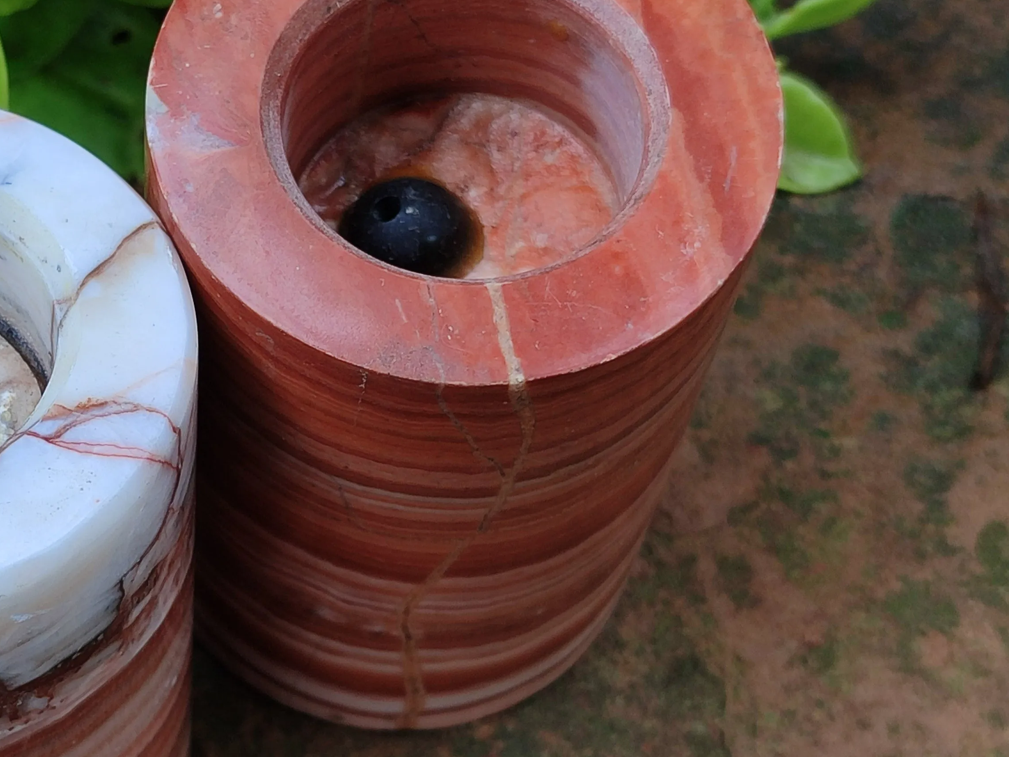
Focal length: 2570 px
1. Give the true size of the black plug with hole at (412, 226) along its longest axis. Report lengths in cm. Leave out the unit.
1.5
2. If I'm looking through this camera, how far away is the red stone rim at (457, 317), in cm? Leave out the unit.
26.2
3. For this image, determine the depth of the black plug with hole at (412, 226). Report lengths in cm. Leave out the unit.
28.7
